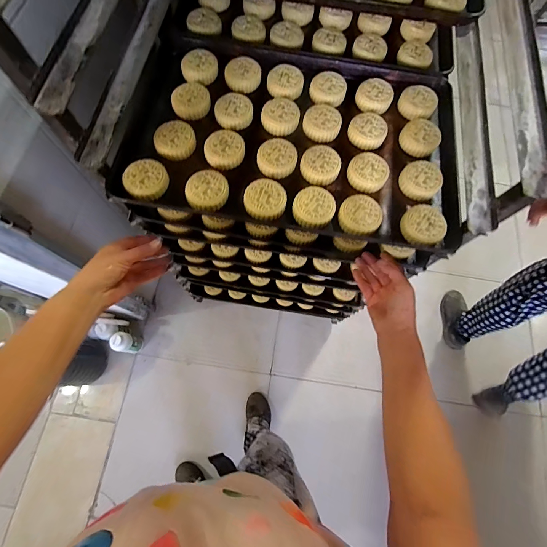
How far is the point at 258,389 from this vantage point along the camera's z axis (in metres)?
1.305

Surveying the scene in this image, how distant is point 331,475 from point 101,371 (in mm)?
1030

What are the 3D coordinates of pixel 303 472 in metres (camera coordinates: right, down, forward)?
(0.123, 0.808, 1.216)

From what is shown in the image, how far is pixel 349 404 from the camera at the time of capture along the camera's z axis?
1.258 metres

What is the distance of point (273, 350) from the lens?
134.5 centimetres

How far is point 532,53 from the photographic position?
408mm

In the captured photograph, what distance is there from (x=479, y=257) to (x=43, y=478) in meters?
2.118

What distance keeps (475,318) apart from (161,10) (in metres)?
1.350

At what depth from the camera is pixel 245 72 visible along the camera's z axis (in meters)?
0.598

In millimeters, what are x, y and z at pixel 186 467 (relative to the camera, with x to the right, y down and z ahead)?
(-338, 758, 1170)

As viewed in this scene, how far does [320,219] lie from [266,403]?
1014 mm

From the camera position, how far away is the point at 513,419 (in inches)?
52.18

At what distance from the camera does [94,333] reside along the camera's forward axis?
116.0 centimetres

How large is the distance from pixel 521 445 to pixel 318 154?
1.576 meters

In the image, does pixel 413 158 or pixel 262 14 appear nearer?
pixel 413 158

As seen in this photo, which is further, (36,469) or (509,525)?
(509,525)

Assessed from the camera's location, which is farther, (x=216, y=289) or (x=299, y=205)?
(x=216, y=289)

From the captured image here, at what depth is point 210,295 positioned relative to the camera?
1.136 meters

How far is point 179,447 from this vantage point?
4.065 ft

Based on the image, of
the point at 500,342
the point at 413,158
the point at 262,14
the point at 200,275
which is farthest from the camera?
the point at 500,342

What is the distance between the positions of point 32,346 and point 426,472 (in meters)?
0.447

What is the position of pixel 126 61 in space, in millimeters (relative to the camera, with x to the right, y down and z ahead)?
(-245, -354, 501)

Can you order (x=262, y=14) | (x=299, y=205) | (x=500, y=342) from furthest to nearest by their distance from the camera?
(x=500, y=342) → (x=262, y=14) → (x=299, y=205)
